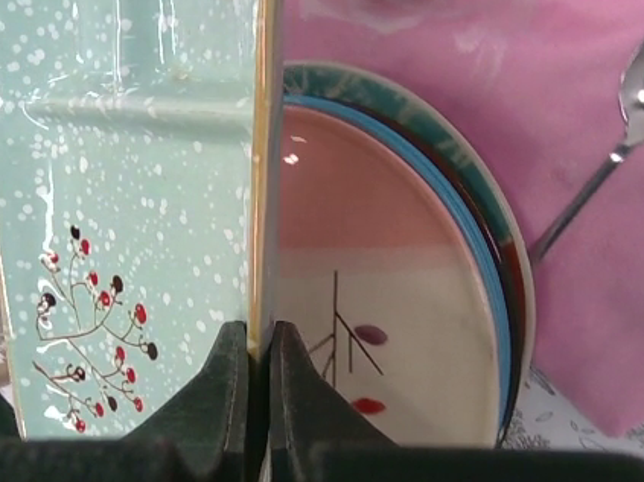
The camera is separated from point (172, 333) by 17.4 cm.
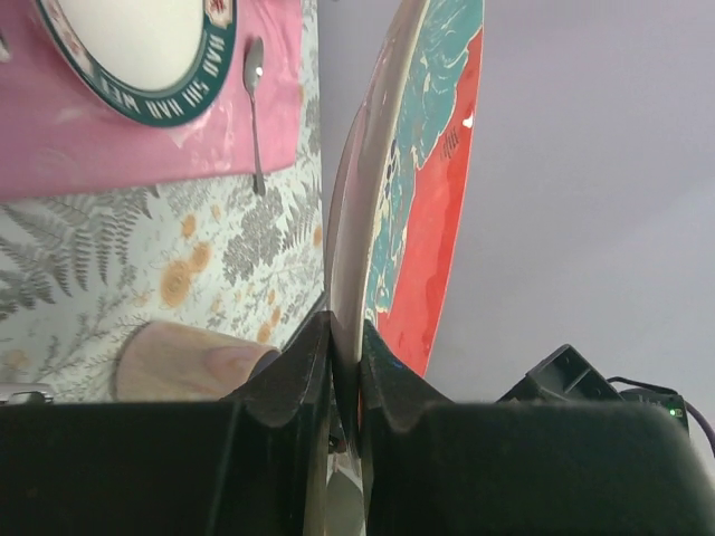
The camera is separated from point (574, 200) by 65.0 cm.
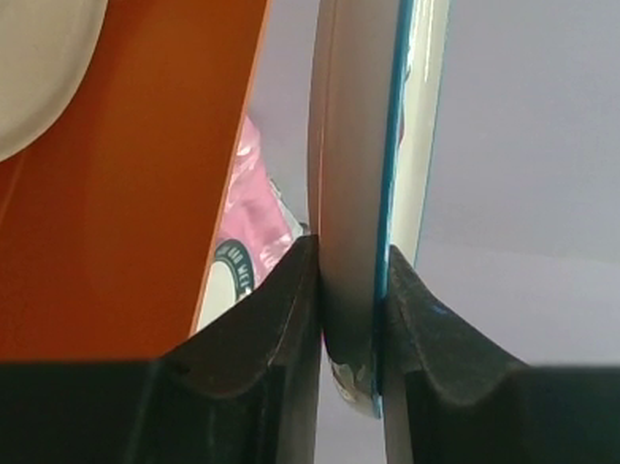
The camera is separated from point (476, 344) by 8.6 cm.
